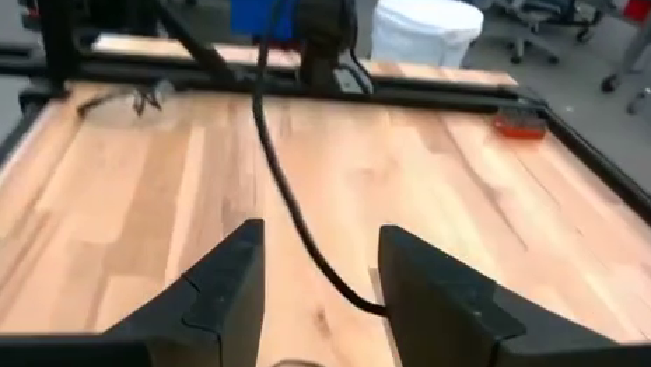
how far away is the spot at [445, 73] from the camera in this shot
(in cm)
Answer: 84.8 centimeters
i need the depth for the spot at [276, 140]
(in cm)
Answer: 56.8 centimeters
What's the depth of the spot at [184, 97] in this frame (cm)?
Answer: 61.4 centimeters
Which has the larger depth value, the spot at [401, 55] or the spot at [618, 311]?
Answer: the spot at [401, 55]
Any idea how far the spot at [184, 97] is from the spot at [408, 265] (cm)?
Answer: 58.4 centimeters
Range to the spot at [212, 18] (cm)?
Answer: 291.1 centimeters
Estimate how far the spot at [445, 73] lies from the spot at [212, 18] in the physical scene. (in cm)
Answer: 245.0 centimeters
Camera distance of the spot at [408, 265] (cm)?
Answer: 8.8 centimeters
